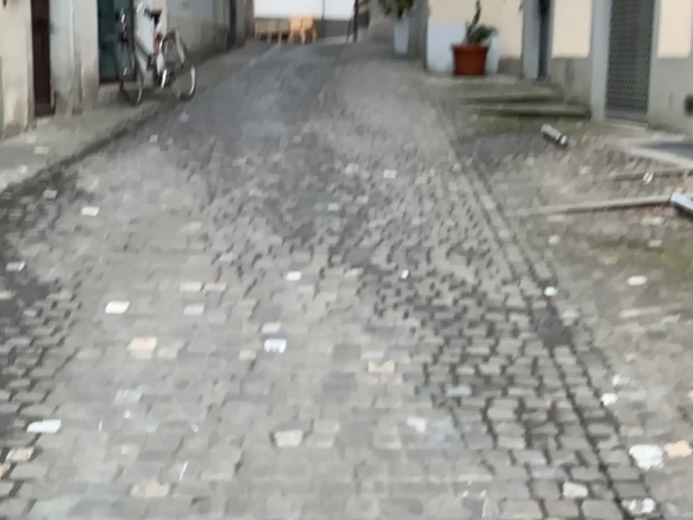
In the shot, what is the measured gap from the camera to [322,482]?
297 cm

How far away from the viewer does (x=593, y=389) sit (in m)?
3.63

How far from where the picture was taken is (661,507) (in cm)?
284

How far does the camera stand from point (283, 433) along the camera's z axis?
129 inches

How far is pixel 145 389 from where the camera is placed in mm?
3584

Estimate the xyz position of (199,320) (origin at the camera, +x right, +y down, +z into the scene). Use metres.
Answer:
(-0.58, 0.24, 4.25)

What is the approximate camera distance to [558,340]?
410 cm

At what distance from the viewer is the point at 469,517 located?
2793 millimetres

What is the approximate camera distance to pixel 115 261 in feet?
16.7

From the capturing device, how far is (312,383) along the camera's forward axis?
3644 mm
